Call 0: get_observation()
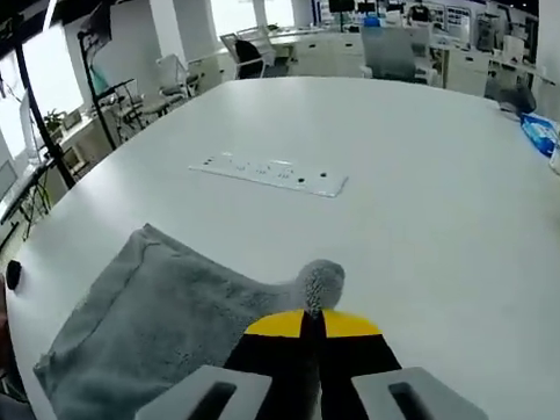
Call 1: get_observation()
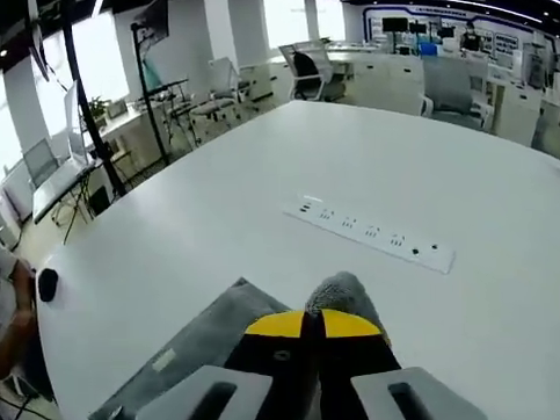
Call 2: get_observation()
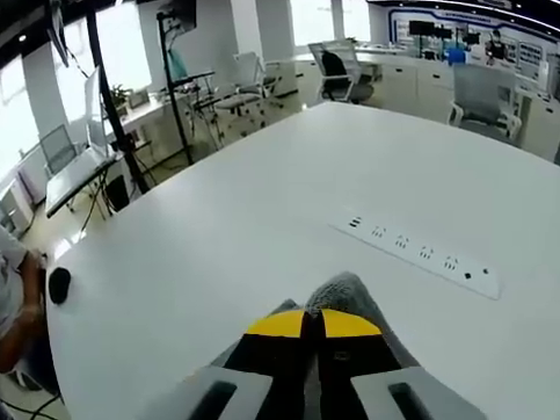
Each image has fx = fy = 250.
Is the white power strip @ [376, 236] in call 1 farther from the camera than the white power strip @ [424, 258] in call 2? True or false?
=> True
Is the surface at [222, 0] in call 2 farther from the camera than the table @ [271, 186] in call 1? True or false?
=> True
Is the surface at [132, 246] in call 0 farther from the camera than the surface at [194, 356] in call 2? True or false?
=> True
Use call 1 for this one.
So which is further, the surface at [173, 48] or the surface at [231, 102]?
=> surface at [173, 48]
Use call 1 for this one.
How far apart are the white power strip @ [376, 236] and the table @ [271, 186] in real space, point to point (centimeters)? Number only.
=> 24.2
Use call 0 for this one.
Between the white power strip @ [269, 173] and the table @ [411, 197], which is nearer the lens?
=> table
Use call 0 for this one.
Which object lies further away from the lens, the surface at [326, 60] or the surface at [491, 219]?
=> surface at [326, 60]
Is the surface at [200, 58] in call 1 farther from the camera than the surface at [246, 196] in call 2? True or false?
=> True
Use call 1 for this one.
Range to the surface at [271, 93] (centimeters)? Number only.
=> 390.4
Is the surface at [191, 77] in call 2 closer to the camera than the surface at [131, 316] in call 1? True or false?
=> False
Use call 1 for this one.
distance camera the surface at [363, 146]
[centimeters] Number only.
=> 57.6
